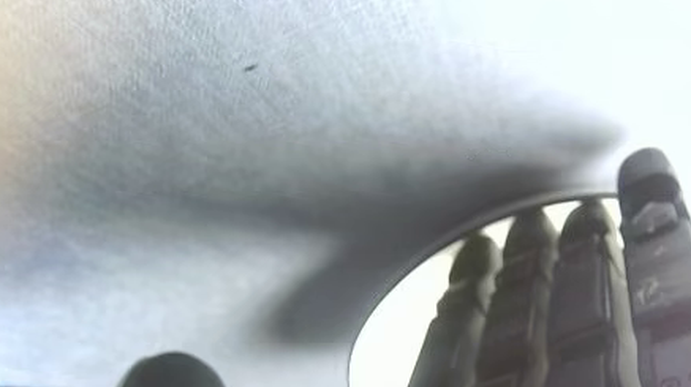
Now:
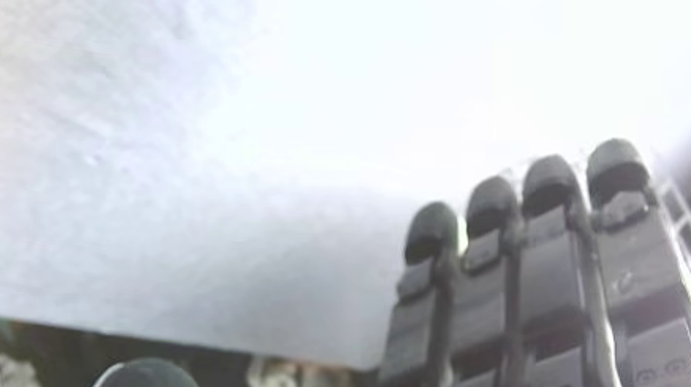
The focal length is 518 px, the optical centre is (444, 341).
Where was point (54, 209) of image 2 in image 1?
[184, 337]
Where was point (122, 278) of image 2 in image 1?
[227, 384]
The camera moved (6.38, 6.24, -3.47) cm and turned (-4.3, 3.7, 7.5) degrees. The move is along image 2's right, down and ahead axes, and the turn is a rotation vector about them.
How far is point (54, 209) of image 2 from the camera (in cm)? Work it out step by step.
In image 1: (184, 337)
Lens distortion: small
Without the rotation = (184, 337) rotated by (4.3, -3.7, -7.5) degrees = (140, 335)
Shift in y = 335 - 209 = 126 px
Pixels from centre = 335 - 341 = -6 px
Depth = (focal length * move down - pixels from centre * move ahead) / shift = (518 * 6.24 - (-6) * (-3.47)) / 126 = (3232.32 - 20.82) / 126 = 3211.5 / 126 = 25.5 cm
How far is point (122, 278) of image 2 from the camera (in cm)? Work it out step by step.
In image 1: (227, 384)
Lens distortion: small
Without the rotation = (227, 384) rotated by (4.3, -3.7, -7.5) degrees = (193, 377)
Shift in y = 377 - 278 = 99 px
Pixels from centre = 377 - 341 = 36 px
Depth = (focal length * move down - pixels from centre * move ahead) / shift = (518 * 6.24 - 36 * (-3.47)) / 99 = (3232.32 - (-124.92)) / 99 = 3357.24 / 99 = 33.9 cm
